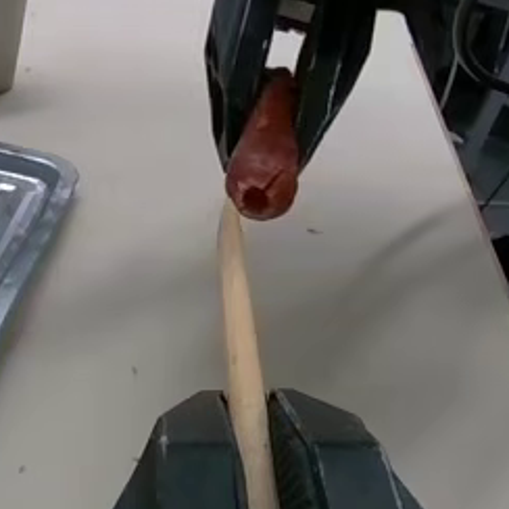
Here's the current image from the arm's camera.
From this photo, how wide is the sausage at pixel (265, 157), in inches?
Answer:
About 0.5 inches across.
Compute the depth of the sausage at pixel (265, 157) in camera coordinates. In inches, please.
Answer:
7.3 inches.
